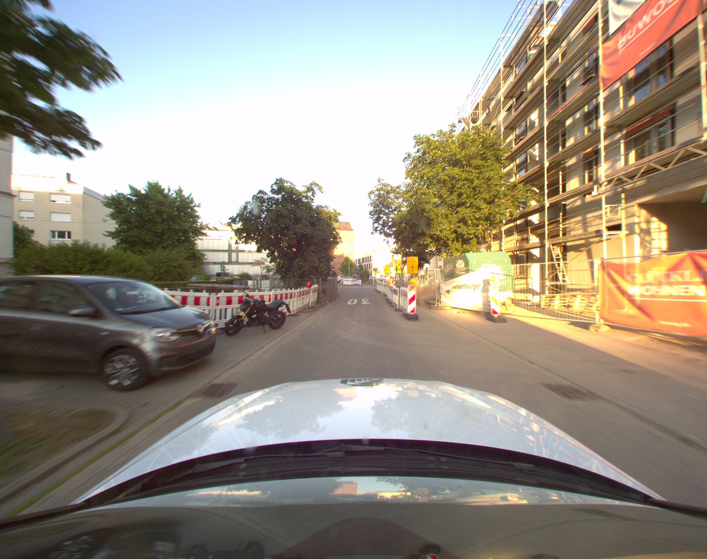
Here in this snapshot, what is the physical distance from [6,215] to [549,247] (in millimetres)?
28161

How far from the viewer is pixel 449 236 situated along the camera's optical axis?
14670 millimetres

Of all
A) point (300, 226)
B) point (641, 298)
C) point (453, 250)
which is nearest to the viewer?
point (641, 298)

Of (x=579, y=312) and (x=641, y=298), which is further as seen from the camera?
(x=579, y=312)

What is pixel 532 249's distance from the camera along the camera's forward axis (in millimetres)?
16418

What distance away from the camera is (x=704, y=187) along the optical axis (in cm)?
830

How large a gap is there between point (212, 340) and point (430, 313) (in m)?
9.13

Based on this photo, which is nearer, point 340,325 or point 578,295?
point 340,325

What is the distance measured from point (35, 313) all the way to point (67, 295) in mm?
437

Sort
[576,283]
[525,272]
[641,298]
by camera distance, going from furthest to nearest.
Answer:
[525,272] → [576,283] → [641,298]

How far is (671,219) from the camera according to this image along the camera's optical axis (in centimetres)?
1006

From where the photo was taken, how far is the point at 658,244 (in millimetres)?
10078

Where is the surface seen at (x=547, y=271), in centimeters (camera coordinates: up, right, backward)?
(33, 943, -1321)

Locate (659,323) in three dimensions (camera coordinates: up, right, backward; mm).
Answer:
(-1026, 6866, -6041)

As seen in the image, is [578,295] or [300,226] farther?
[300,226]

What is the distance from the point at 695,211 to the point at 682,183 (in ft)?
9.17

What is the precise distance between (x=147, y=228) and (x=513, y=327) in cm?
3101

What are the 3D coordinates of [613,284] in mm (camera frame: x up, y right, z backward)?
(-180, 6832, -7088)

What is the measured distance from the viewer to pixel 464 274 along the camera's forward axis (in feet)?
37.9

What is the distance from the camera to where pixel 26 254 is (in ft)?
36.0

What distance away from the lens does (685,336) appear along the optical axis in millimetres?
6328

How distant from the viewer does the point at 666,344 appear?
5.78m

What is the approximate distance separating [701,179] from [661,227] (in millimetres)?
2533
